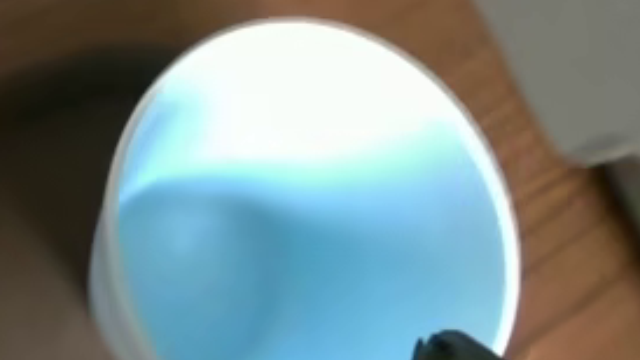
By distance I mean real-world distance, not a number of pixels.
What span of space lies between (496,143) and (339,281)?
0.356ft

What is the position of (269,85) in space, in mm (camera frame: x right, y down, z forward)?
(-10, -19, 153)

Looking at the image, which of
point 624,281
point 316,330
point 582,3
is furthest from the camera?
point 624,281

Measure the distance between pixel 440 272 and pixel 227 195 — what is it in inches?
2.78

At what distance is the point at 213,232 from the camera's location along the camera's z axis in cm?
21.1

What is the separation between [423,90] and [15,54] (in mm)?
119

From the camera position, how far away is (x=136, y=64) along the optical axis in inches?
8.61

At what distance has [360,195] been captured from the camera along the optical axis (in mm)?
173

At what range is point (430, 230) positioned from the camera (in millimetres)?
161

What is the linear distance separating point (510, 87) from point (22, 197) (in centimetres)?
16.9

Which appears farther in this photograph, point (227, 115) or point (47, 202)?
point (47, 202)

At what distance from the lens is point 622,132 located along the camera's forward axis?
251mm

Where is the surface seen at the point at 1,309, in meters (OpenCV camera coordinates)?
(-0.081, 0.034, 0.187)

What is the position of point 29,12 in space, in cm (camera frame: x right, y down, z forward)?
(-8.5, -4.9, 20.9)

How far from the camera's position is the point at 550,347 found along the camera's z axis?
0.839 ft

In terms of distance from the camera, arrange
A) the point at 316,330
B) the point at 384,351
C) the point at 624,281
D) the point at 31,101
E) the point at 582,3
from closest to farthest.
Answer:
the point at 384,351 < the point at 316,330 < the point at 31,101 < the point at 582,3 < the point at 624,281

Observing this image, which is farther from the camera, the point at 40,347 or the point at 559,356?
the point at 559,356

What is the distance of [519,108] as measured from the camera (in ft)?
0.905

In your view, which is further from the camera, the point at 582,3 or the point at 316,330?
the point at 582,3

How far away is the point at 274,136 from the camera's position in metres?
0.171

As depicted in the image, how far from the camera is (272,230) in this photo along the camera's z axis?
203 mm

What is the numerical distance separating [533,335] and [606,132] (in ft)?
0.218

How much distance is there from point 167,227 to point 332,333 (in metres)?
0.058
